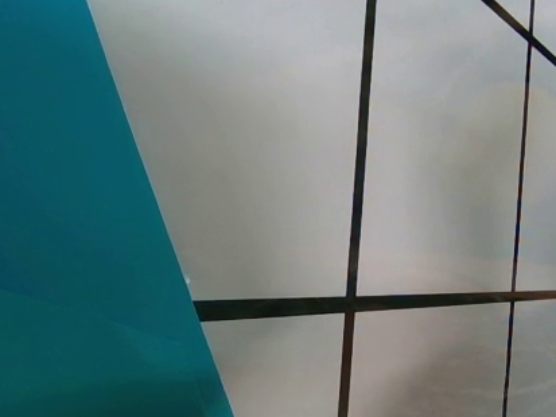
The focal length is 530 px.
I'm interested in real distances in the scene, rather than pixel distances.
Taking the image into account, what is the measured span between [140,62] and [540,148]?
179 mm

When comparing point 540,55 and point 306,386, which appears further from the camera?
point 540,55

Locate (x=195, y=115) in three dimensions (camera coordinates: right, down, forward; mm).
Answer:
(-15, -17, 99)

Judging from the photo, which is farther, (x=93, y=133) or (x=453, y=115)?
(x=453, y=115)

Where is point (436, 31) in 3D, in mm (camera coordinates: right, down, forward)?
(46, -51, 156)

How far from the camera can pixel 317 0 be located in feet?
0.396

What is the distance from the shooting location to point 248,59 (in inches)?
4.22

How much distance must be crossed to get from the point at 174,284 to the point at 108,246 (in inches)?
0.54

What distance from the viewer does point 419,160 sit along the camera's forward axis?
0.491 ft

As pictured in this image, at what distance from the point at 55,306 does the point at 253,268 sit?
0.131ft

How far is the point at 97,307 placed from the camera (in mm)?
83

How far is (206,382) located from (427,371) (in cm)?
8.3

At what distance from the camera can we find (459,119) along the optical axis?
16.6 centimetres

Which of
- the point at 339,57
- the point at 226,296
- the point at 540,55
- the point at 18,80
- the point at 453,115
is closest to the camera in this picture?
the point at 18,80

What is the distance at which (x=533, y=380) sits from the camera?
0.213 meters

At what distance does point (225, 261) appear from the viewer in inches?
4.05

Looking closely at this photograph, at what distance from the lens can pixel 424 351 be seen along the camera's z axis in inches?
6.02

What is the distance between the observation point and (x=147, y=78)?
0.303 feet

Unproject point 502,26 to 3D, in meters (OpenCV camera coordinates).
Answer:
(0.079, -0.064, 0.187)

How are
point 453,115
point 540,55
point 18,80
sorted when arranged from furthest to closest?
point 540,55, point 453,115, point 18,80

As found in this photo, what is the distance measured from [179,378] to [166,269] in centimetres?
2.0

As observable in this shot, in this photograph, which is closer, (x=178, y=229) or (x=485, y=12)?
(x=178, y=229)

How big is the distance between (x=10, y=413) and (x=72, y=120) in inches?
1.67
